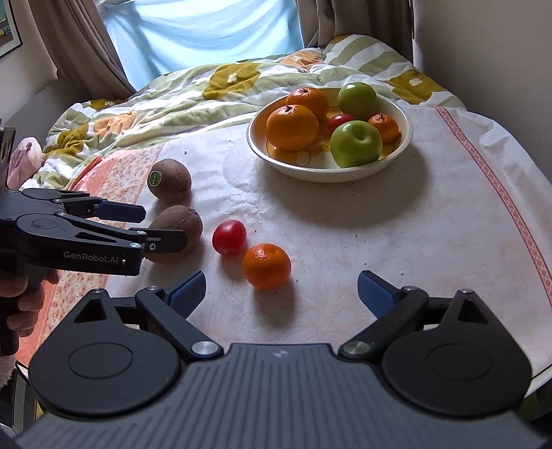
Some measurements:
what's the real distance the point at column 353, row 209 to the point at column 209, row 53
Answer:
about 150.9 centimetres
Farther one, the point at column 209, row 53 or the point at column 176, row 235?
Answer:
the point at column 209, row 53
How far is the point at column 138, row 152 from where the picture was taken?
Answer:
about 39.9 centimetres
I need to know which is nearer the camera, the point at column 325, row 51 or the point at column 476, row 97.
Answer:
the point at column 476, row 97
